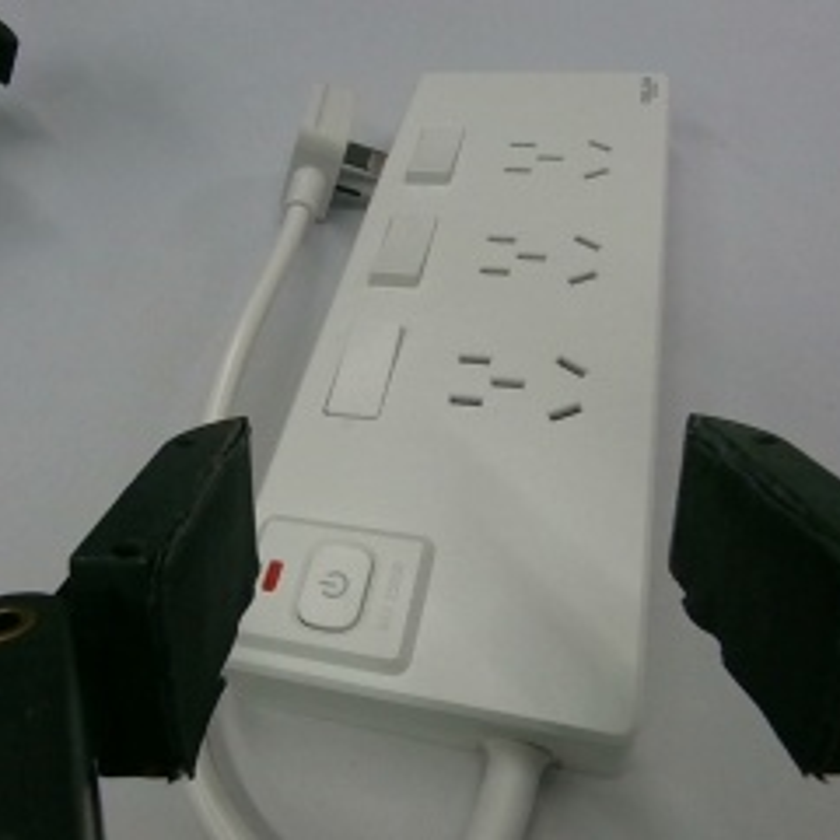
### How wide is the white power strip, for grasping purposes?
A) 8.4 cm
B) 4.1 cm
A)

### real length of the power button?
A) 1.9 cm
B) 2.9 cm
A)

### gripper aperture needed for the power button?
1.3 cm

